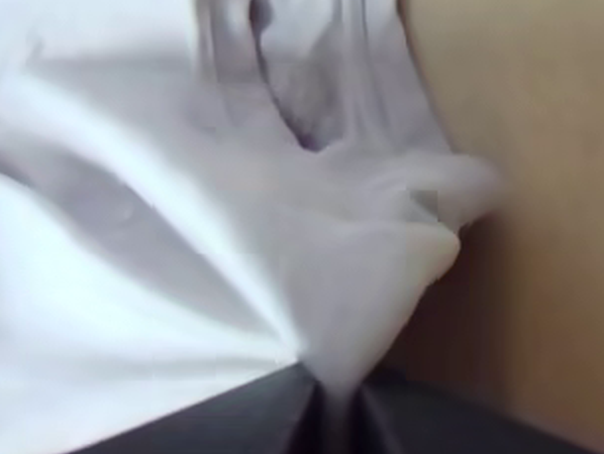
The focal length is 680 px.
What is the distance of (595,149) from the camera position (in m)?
0.20

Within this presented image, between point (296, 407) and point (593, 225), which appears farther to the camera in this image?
point (593, 225)

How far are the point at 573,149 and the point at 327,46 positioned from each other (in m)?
0.10

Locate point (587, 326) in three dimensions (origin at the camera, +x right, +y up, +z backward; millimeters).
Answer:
(83, -30, -187)

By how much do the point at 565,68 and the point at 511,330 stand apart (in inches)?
3.43

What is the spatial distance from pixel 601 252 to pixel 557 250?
0.55 inches

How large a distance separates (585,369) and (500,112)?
0.09 meters

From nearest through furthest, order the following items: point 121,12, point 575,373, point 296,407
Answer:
1. point 296,407
2. point 575,373
3. point 121,12

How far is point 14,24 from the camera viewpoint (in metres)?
0.48

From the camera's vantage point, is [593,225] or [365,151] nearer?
[593,225]

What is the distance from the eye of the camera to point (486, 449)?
0.06 m

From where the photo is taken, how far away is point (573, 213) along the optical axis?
19.7 centimetres

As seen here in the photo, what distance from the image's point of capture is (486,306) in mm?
208

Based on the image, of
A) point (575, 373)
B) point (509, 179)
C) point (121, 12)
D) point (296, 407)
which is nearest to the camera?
point (296, 407)

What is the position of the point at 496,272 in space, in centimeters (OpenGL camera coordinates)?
(6.1, -1.5, -20.8)

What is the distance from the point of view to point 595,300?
18.7 cm

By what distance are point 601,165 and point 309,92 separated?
4.41 inches

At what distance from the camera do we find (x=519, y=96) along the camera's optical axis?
0.710 feet

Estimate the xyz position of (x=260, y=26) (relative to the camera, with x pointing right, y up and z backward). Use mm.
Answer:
(-18, 85, -280)

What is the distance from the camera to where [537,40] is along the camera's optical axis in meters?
0.22

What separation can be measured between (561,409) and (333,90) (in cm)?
13.7

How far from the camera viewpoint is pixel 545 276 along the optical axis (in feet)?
0.65
